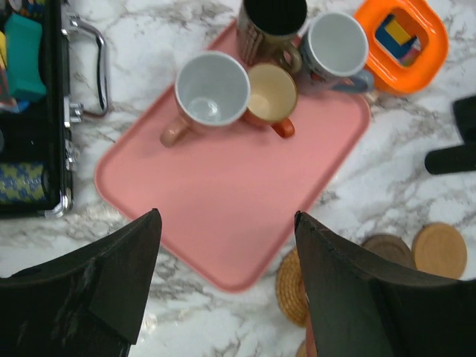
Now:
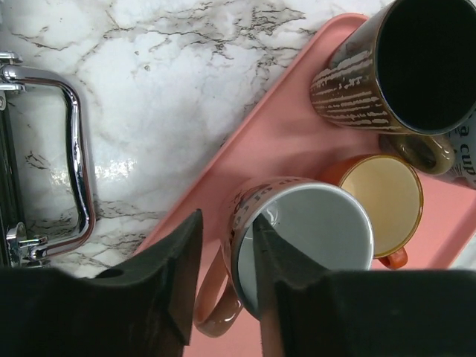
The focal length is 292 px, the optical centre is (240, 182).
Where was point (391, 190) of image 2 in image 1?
[276, 84]
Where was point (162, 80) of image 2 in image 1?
[151, 39]
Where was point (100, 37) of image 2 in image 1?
[118, 16]
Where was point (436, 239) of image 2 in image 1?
[336, 147]
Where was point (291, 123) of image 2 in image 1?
hidden
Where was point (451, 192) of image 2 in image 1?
[341, 116]
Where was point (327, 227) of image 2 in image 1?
[232, 90]
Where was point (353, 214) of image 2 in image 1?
[238, 71]
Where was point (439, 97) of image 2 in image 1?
[291, 30]
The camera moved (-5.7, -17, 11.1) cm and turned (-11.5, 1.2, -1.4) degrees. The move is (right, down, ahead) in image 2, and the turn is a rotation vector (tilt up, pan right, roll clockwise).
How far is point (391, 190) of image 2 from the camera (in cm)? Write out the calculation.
Match in image 1: (276, 84)
Lens distortion: small
Corrected for the turn = (276, 84) rotated by (11.5, -1.2, 1.4) degrees = (276, 14)
Parallax in y = 14 - 190 = -176 px
Pixels from centre = 14 - 182 = -168 px
Depth = (focal length × move down - pixels from centre × move ahead) / parallax = (292 × (-17) - (-168) × 11.1) / (-176) = (-4964 - (-1864.8)) / (-176) = -3099.2 / (-176) = 17.6 cm
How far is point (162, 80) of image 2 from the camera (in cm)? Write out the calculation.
Match in image 1: (151, 39)
Lens distortion: small
Corrected for the turn = (151, 39) rotated by (11.5, -1.2, 1.4) degrees = (137, -47)
Parallax in y = -47 - 80 = -127 px
Pixels from centre = -47 - 182 = -229 px
Depth = (focal length × move down - pixels from centre × move ahead) / parallax = (292 × (-17) - (-229) × 11.1) / (-127) = (-4964 - (-2541.9)) / (-127) = -2422.1 / (-127) = 19.1 cm
